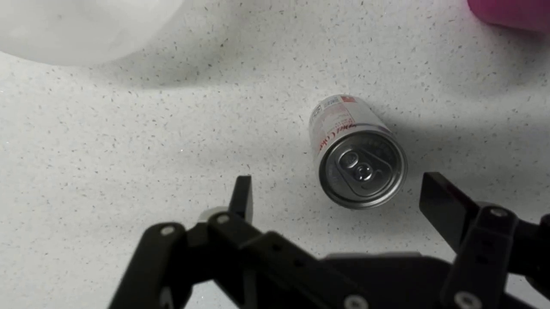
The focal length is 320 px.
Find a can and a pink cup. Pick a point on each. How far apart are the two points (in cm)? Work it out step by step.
Can: pixel (359, 159), depth ~ 18.4 cm
Pink cup: pixel (522, 14), depth ~ 20.4 cm
Difference across the image ~ 14.4 cm
Depth difference = 20.4 - 18.4 = 2.0 cm
Distance = sqrt(difference across the image**2 + depth difference**2) = sqrt(14.4**2 + 2.0**2) = 14.5 cm
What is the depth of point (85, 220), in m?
0.338
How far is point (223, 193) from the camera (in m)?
0.319
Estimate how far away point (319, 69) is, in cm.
27.3
